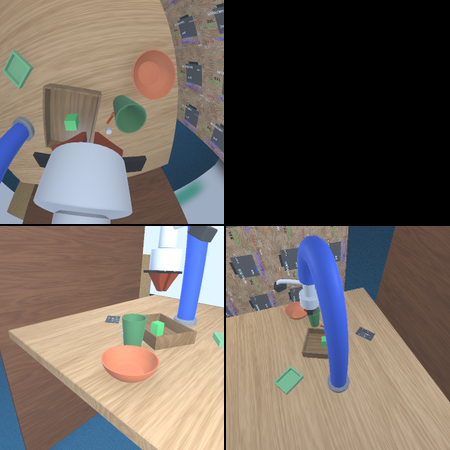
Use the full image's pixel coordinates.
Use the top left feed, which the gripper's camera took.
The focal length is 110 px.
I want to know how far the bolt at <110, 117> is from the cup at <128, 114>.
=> about 5.4 centimetres
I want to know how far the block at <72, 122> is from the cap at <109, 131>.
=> about 11.1 centimetres
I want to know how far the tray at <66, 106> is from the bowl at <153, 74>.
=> about 25.5 centimetres
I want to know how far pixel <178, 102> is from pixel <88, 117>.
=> about 73.5 centimetres
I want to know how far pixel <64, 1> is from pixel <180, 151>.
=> about 252.7 centimetres
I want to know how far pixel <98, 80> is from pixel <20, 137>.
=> about 27.8 centimetres
